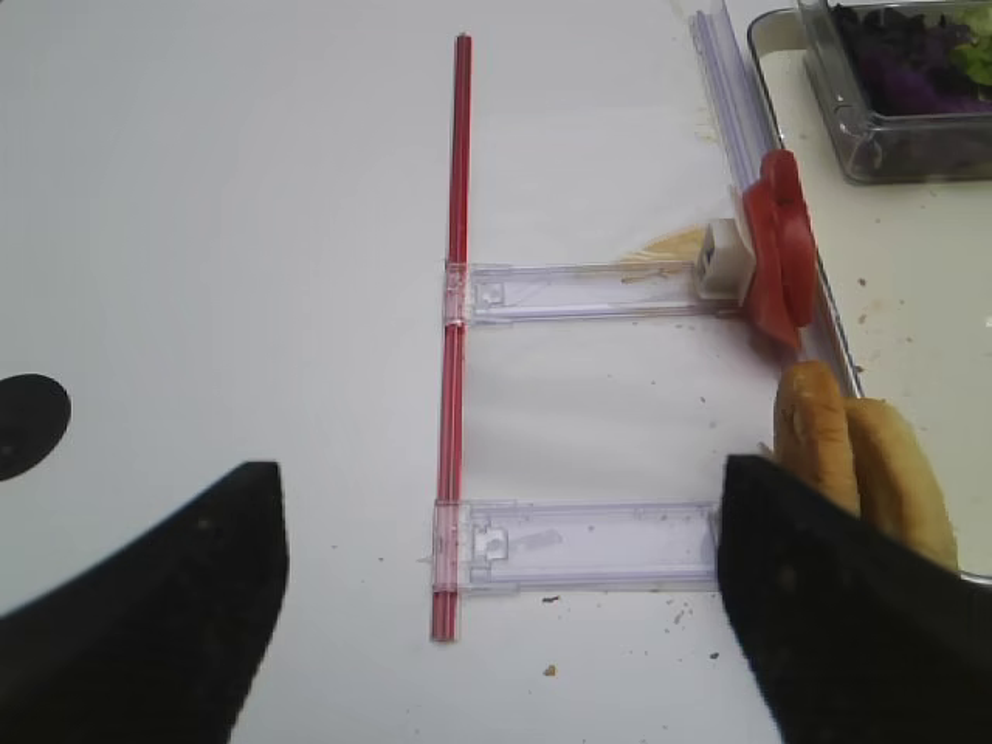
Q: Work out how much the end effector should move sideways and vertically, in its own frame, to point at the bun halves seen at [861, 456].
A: 12.4 cm right, 6.3 cm down
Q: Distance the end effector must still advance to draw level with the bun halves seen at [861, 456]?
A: 12.3 cm
